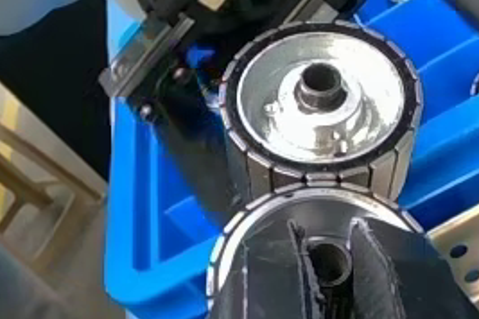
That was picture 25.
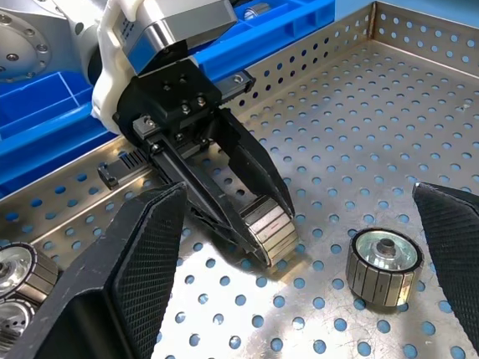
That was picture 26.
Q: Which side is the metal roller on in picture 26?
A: right
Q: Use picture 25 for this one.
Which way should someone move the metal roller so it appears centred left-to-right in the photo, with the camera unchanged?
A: left
